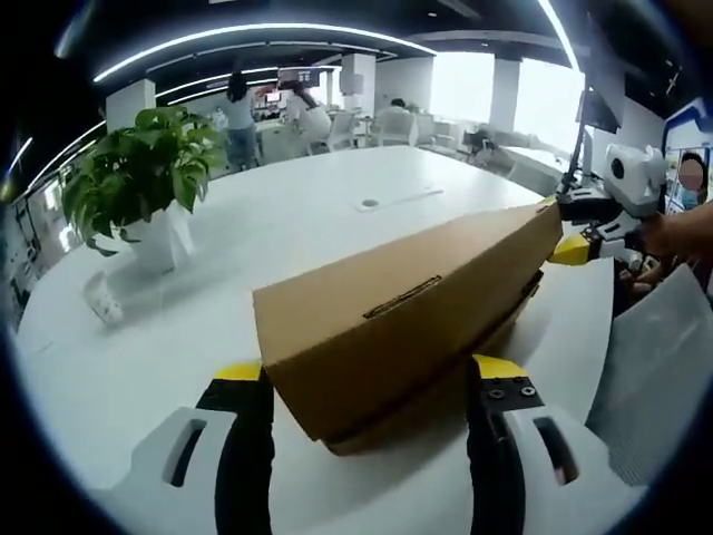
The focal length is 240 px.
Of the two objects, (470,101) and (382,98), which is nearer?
(470,101)

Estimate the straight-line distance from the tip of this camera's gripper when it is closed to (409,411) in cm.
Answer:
13.6

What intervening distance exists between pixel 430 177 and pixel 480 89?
4994 mm

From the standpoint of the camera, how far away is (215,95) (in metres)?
4.152

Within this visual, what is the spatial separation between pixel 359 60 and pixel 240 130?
4.959 meters

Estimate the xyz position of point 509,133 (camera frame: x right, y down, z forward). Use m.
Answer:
(2.842, -2.491, 3.561)

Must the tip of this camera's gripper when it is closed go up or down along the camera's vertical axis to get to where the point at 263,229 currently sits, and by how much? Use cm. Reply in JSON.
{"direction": "up", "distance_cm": 11.5}

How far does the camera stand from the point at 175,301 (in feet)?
0.956

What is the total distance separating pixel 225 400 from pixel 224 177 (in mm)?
982

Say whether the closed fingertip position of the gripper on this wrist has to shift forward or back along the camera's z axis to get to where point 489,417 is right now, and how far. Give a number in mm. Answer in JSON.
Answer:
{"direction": "back", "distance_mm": 71}

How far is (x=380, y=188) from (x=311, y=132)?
251.4 centimetres

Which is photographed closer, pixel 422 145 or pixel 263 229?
pixel 263 229

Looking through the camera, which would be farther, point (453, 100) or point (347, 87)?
point (453, 100)

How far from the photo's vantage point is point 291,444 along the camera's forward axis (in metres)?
0.166

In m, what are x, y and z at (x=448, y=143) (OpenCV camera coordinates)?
(1.364, -1.921, 3.427)

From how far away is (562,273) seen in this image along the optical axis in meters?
0.369

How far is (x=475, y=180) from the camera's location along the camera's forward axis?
791mm

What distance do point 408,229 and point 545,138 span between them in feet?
15.779

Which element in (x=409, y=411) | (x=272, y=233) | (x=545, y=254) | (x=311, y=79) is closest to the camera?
(x=545, y=254)

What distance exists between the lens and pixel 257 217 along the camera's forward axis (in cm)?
50.8

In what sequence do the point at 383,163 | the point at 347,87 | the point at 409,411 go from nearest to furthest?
the point at 409,411 → the point at 383,163 → the point at 347,87

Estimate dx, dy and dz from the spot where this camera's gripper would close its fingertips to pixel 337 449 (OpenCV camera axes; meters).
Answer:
(-0.025, 0.127, 0.042)

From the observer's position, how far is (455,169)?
88.2cm

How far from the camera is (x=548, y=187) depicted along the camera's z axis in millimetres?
1834

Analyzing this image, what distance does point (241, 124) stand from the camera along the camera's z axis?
1982 mm

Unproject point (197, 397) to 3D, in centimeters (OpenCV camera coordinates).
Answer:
(-19.3, 15.8, 18.4)

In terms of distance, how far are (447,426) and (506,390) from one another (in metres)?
0.172
